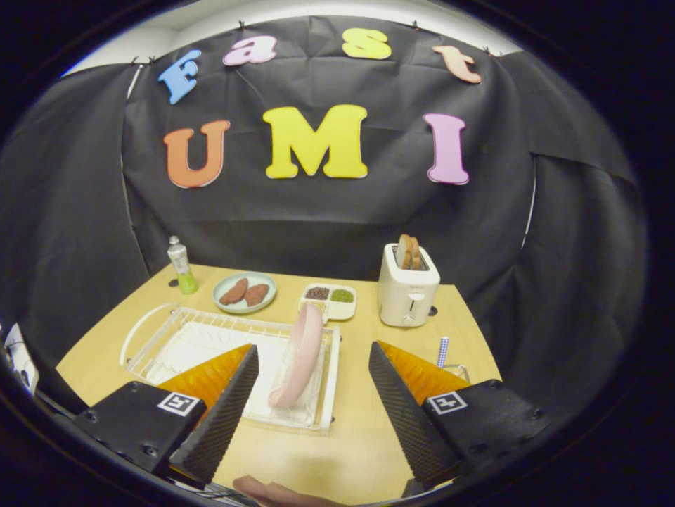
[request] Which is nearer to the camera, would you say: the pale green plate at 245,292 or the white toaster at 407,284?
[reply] white toaster
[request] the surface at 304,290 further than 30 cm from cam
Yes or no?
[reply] yes
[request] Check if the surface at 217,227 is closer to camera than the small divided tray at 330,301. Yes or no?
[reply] no
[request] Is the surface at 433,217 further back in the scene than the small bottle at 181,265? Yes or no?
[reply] yes
